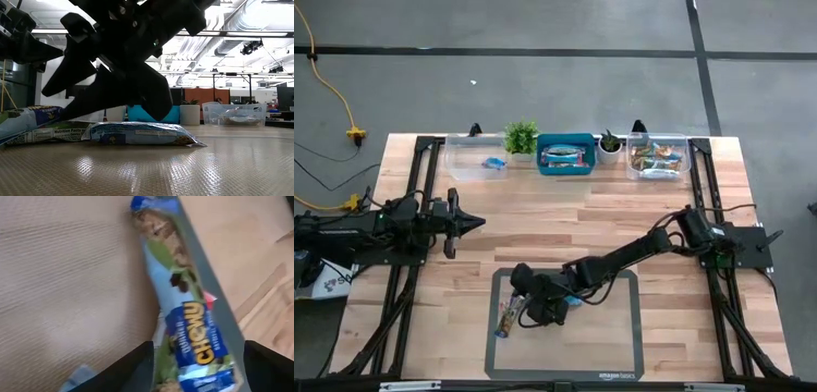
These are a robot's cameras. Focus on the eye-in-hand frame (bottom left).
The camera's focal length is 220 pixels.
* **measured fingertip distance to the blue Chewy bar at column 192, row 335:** 0.8 cm.
